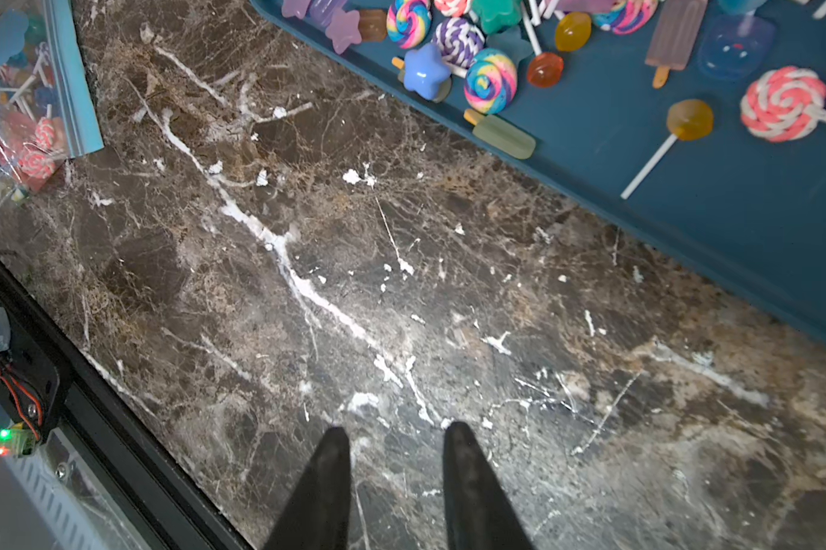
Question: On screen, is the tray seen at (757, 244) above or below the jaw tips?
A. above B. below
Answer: A

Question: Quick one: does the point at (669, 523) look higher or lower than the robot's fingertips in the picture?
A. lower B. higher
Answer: A

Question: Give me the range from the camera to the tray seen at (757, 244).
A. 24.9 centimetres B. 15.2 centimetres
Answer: B

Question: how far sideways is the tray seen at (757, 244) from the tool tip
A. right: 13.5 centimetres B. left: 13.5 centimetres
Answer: A

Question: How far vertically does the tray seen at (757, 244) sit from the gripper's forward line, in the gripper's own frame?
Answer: Up: 1.1 centimetres

